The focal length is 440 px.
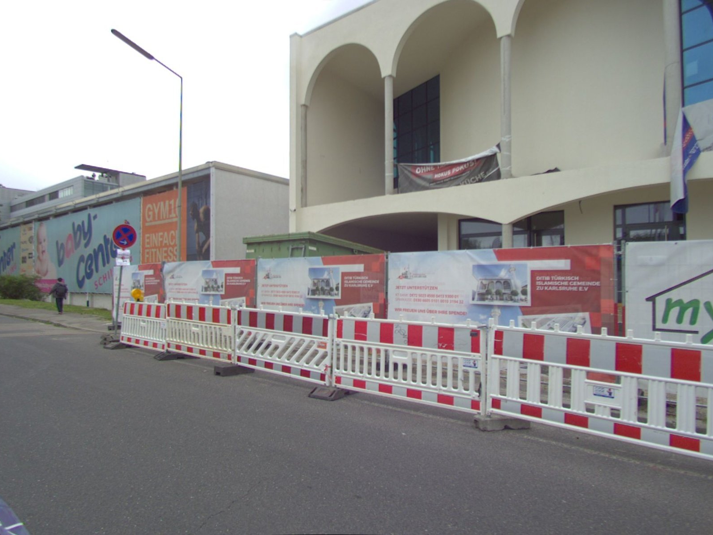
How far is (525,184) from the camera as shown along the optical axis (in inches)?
530

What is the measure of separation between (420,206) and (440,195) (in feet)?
2.50

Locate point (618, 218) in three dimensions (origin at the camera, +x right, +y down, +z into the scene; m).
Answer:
(7.76, -1.43, 13.71)

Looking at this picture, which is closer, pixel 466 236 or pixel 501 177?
pixel 501 177

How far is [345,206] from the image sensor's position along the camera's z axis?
1740 centimetres

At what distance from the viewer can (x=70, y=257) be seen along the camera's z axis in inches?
1301

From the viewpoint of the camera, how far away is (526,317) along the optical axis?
6312mm

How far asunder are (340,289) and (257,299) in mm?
2393

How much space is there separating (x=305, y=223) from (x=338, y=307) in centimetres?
1071

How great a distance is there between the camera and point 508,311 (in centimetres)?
647

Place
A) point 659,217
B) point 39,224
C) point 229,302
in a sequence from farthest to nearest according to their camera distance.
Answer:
point 39,224 → point 659,217 → point 229,302

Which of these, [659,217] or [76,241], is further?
[76,241]

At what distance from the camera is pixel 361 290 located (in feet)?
26.6

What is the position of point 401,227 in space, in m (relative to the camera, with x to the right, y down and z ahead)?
(2.23, -1.95, 22.42)

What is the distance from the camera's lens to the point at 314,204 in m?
19.6

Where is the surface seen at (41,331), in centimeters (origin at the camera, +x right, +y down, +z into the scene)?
(-1032, 202, 1397)

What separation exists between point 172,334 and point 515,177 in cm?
1054

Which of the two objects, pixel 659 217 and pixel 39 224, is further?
pixel 39 224

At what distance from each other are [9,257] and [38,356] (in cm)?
4392

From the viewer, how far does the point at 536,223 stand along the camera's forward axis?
16464mm

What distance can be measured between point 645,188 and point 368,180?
12.7m

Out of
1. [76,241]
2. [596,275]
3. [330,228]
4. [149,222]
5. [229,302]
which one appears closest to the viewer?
[596,275]

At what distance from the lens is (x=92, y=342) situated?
11.1 metres
